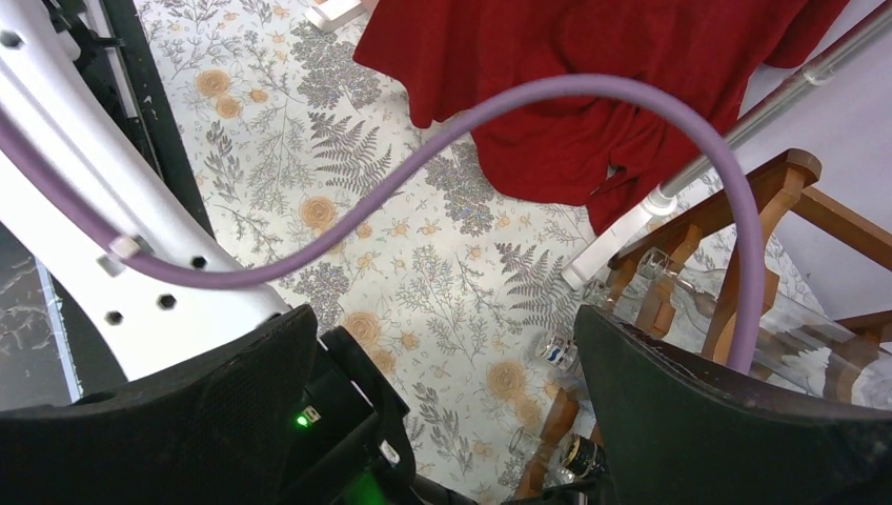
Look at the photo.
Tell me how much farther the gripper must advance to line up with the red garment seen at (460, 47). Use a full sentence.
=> Moving straight along its axis, the tool tip reaches the level of the red garment seen at (460, 47) after 33.6 centimetres.
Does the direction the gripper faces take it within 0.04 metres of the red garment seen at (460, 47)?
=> no
